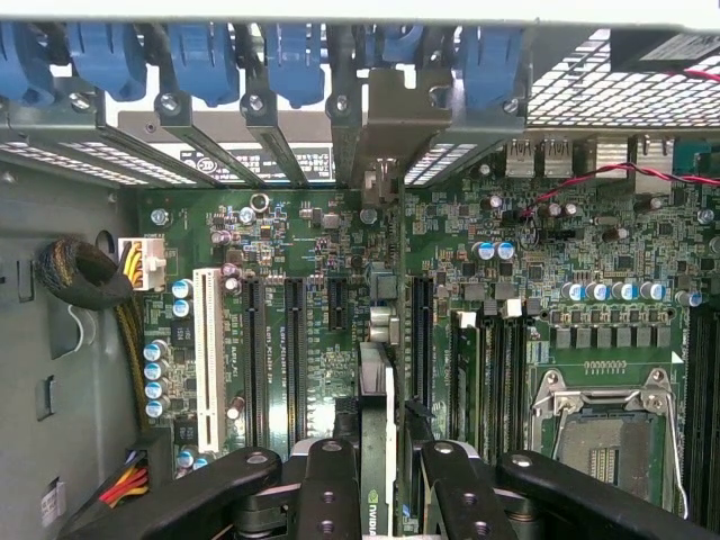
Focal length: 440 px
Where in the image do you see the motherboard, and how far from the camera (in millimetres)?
314,326, 218 mm
